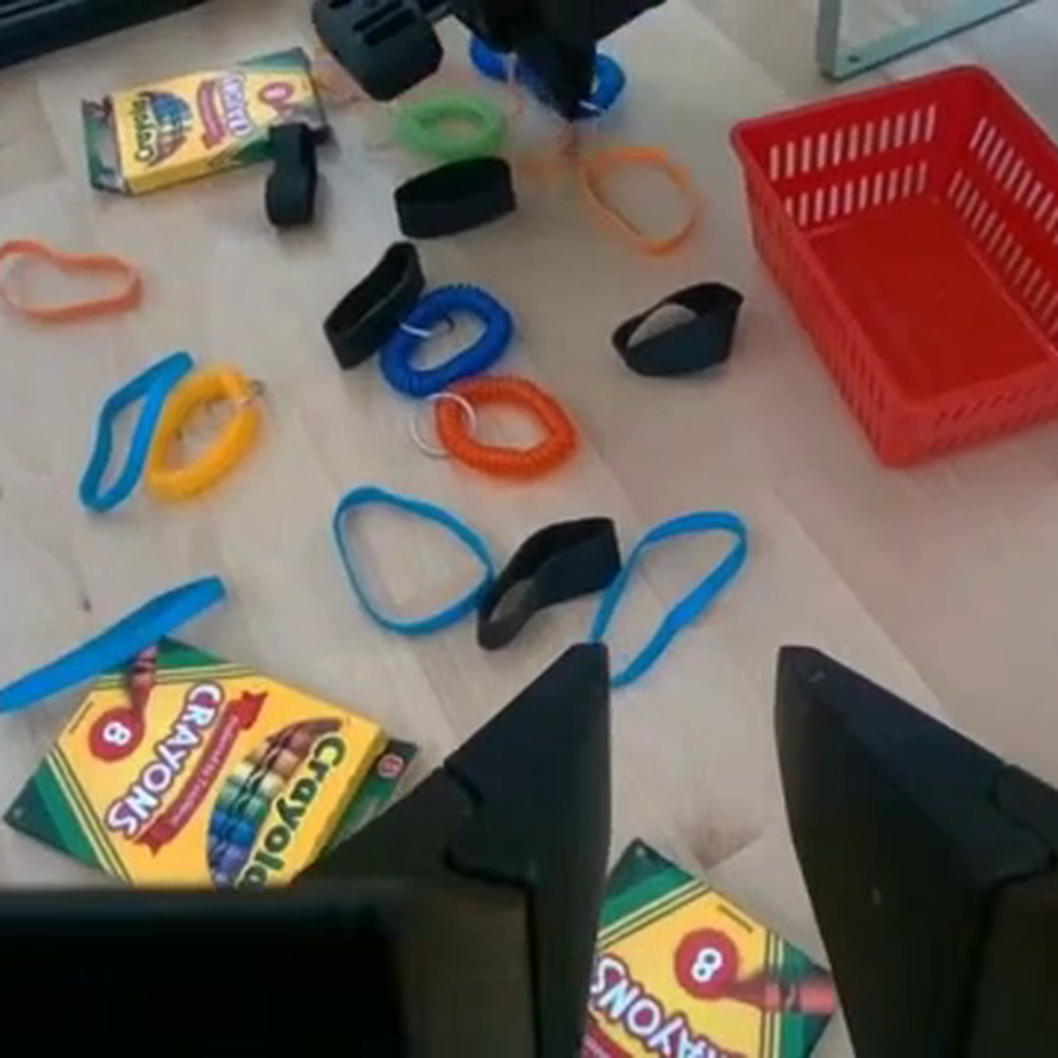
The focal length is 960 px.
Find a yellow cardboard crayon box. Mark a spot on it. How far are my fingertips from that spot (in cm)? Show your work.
Where the fingertips would meet: pixel (708, 687), depth ≈ 10.9 cm
Yellow cardboard crayon box: pixel (171, 130), depth ≈ 46.2 cm
Forward = object depth − fingertip depth = 46.2 − 10.9 = 35.3 cm
Right of the fingertips ≈ -22.6 cm
Down from the fingertips ≈ -21.0 cm
Distance = √(forward² + right² + down²) = √(35.3² + (-22.6)² + (-21.0)²) = 46.9 cm
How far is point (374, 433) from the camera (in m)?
0.374
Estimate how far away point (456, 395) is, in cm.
37.8
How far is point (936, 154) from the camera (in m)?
0.410
